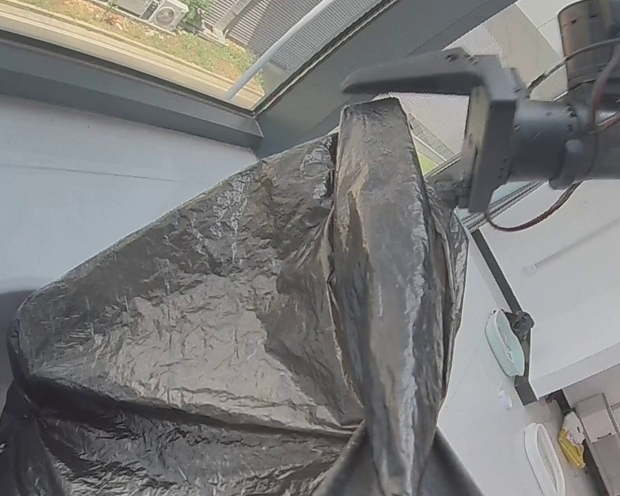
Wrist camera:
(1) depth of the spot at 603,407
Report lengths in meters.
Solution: 2.155 m
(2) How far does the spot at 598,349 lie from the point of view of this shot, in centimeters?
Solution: 152.4 cm
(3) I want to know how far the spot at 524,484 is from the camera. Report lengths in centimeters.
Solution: 120.0 cm
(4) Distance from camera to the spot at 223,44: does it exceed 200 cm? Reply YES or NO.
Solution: NO
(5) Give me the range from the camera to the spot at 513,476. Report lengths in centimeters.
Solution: 115.5 cm
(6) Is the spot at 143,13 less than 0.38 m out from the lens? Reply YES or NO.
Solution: NO
